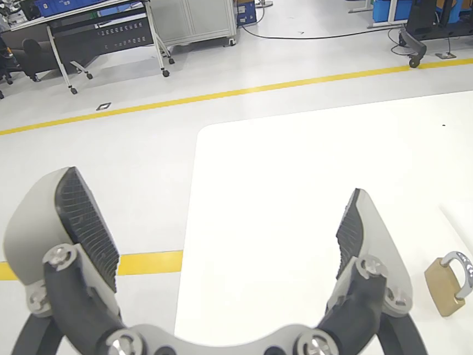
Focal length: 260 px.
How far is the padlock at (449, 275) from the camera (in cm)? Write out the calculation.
Actual size ≈ 4.2 cm
Endpoints: (441, 257), (463, 305)
Size in pixels = √((463 − 441)² + (305 − 257)²) = 53 px
Distance = focal length × actual size / size in pixels = 260 × 4.2 / 53 = 20.6 cm
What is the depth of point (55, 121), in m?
2.44
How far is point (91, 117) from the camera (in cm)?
234.4
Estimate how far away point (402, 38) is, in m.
2.20
